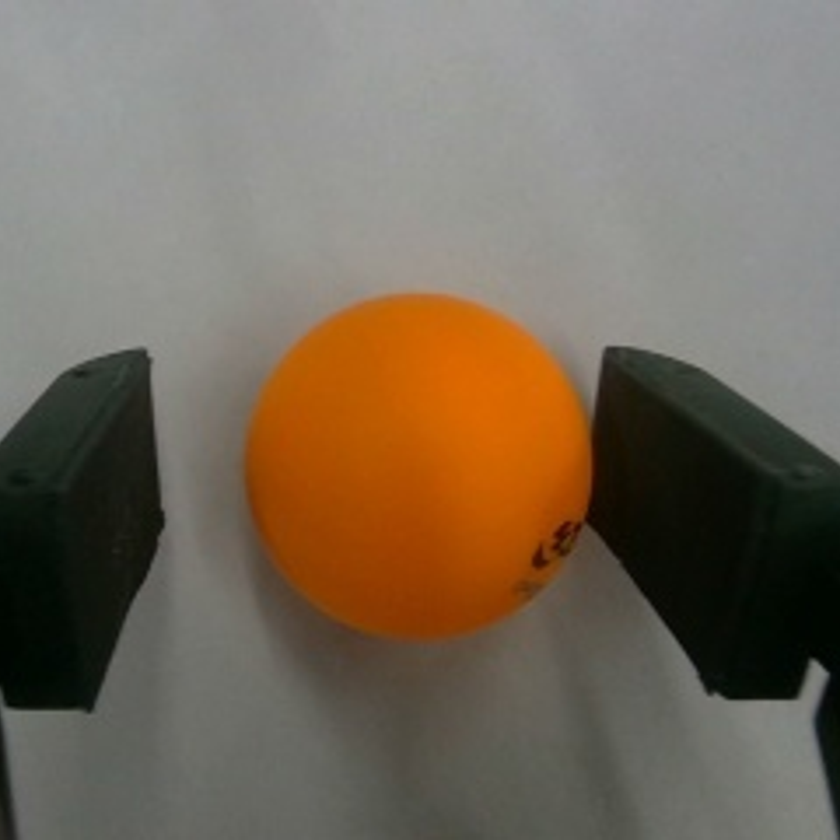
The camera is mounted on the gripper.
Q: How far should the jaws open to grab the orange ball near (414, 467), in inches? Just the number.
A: 1.4
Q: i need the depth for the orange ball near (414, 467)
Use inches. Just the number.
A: 3.0
